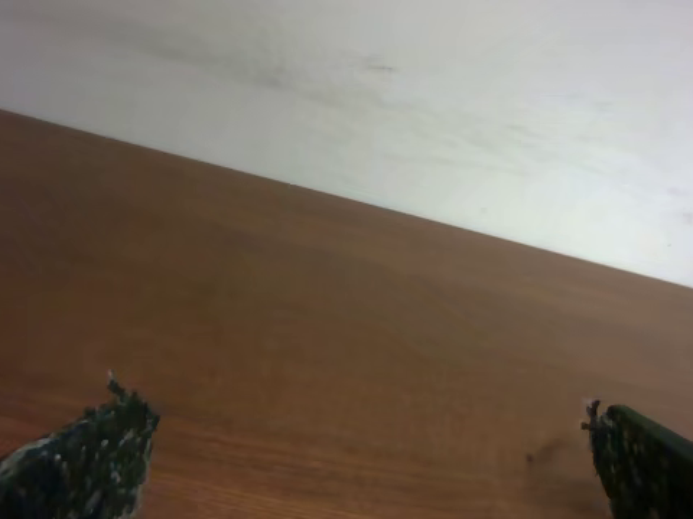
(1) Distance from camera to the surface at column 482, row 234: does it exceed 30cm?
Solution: yes
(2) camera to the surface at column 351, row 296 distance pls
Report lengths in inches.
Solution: 17.2in
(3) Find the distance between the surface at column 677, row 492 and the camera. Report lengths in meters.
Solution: 0.070m
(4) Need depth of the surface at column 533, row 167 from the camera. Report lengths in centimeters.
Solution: 58.0cm
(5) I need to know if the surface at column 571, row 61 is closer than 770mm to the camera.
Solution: yes
